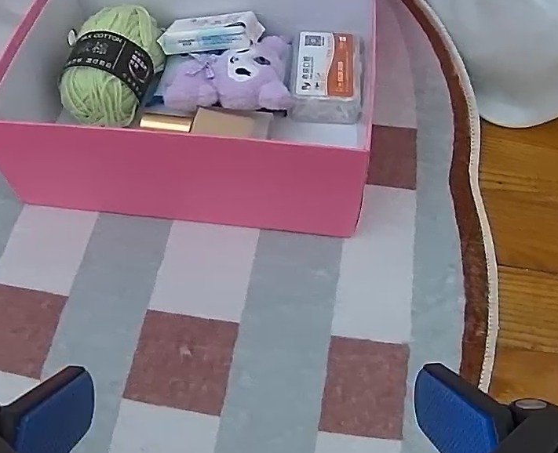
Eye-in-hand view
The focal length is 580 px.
Query: depth of the point at 56,77
Result: 449 millimetres
Query: The point at 441,79 and the point at 98,420: which of them is farther from the lens?
Result: the point at 441,79
Query: How far does the point at 100,132 lie from the point of view of this shot?
Result: 338 millimetres
Query: please estimate depth for the point at 258,279
Result: 387 millimetres
Query: Taking depth into account, what's the distance between the point at 56,77 and the point at 441,79?
Result: 309 millimetres
Query: Which is nearer to us in this shot, the point at 83,292 or the point at 186,452?
Result: the point at 186,452
